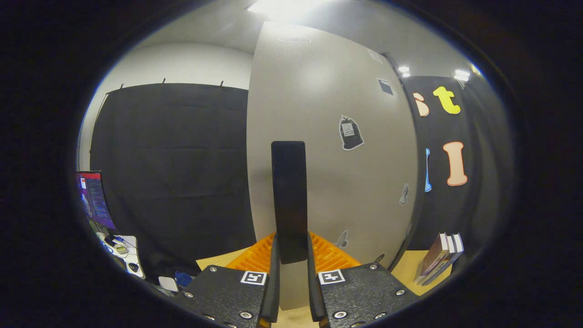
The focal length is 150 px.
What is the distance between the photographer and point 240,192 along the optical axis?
107.3cm

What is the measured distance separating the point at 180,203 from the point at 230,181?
0.431 meters

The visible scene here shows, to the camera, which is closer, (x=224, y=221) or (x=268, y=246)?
(x=268, y=246)

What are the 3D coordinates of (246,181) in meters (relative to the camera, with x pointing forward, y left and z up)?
(1.112, 0.385, -0.099)

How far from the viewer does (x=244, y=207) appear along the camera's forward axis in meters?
1.073

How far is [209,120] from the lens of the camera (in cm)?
95.2

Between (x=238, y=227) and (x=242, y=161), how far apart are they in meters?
0.589

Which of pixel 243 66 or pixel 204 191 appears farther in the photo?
pixel 243 66

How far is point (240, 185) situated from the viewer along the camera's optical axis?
3.542ft

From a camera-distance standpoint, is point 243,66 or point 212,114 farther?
point 243,66

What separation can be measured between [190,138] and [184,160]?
7.38 inches

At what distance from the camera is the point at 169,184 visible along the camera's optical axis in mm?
709

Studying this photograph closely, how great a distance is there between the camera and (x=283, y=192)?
0.129 m

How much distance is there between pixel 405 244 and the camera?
27.4 centimetres

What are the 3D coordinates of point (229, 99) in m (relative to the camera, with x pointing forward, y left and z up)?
(1.073, 0.578, 0.702)

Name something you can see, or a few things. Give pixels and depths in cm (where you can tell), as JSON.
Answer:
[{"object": "tan worktop", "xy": [218, 260], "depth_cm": 51.2}, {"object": "monitor", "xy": [93, 200]}, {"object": "orange ridged rack", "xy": [334, 257]}, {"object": "broad pale panel", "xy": [319, 114]}]

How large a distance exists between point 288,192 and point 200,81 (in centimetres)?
146.7

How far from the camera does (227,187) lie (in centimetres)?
101.0
